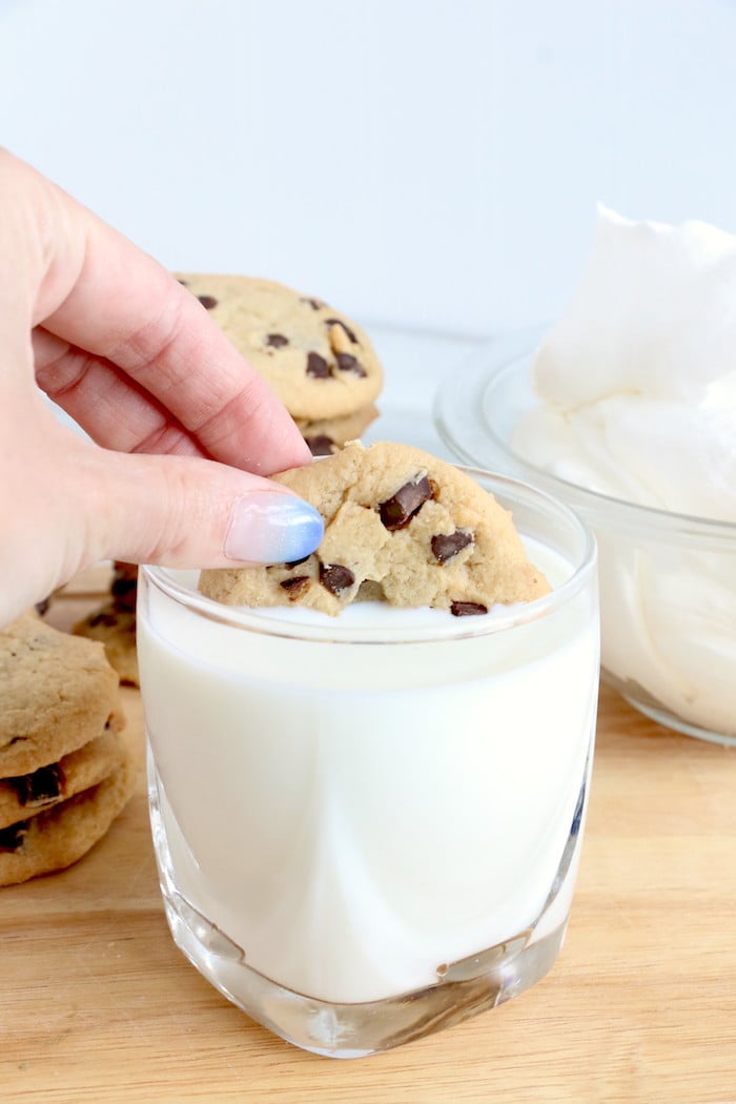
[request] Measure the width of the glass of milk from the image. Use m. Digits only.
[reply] 0.091
